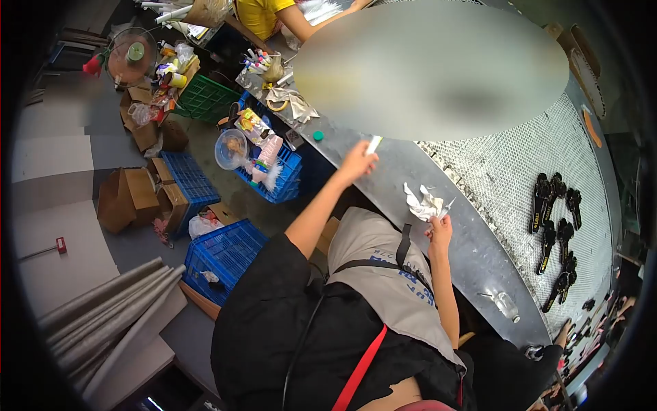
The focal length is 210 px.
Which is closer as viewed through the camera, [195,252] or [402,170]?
[402,170]

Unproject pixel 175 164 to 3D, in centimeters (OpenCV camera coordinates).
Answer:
(-141.6, -28.7, 148.5)

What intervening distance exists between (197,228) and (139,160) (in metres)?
0.942

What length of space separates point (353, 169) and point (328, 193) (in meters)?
0.098

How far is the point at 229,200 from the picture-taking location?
1.805 m

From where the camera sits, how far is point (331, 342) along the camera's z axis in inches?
6.65

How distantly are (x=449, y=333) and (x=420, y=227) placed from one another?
437mm

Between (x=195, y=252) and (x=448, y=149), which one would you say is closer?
(x=448, y=149)

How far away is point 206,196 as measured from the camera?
1.625 metres

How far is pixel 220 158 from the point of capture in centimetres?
82.2

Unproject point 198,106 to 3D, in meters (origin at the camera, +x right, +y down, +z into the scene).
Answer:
(-1.024, -0.684, 1.255)

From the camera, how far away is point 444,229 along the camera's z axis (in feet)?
1.724

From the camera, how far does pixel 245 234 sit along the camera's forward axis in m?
1.524

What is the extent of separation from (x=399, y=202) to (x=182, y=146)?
222.5 cm

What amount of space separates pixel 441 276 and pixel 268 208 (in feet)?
4.810

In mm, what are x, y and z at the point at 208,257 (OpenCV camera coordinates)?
(-738, 363, 1053)

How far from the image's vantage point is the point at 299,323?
193 mm

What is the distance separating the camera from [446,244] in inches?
20.35

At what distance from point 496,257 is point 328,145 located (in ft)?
2.525

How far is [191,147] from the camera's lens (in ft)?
6.119
